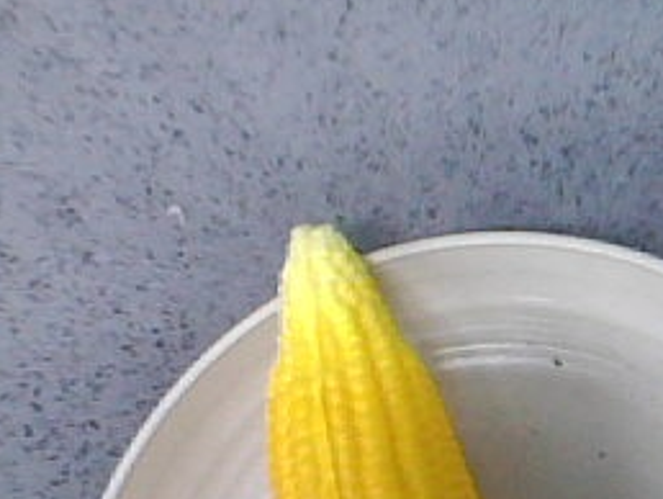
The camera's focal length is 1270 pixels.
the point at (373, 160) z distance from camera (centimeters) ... 33.3
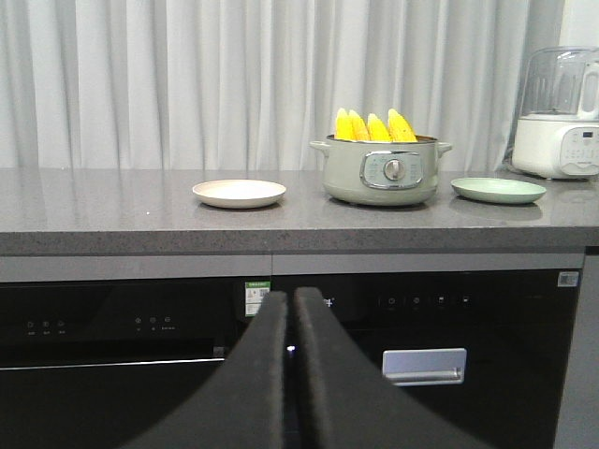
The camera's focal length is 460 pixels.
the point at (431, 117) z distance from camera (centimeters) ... 139.8
